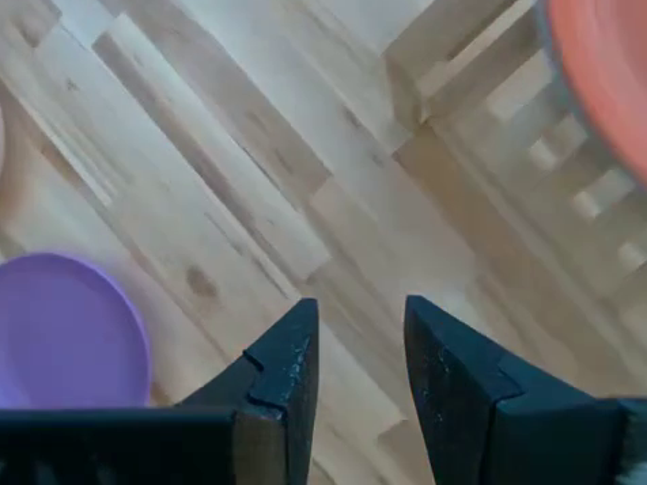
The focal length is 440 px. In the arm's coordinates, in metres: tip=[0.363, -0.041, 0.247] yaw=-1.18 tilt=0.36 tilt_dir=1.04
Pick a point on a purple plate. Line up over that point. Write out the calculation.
Purple plate: at (55, 334)
Spot straight below the gripper: (405, 242)
Error right in the picture ≈ -0.332 m
Error up in the picture ≈ -0.094 m
Picture right, in the arm's axes = (cos(yaw), sin(yaw)) = (cos(-1.18), sin(-1.18)) = (0.381, -0.925)
Picture up, in the arm's axes = (-sin(yaw), cos(yaw)) = (0.925, 0.381)
Move = error right · picture right + error up · picture up = -0.332 · (0.381, -0.925) + (-0.094) · (0.925, 0.381) = (-0.213, 0.271) m
Target = tip + move = (0.363, -0.041) + (-0.213, 0.271) = (0.150, 0.230) m
Length of the move = √((-0.213)² + 0.271²) = 0.345 m
Already lined up (within 0.02 m)? 0.345 ≥ 0.02, so no
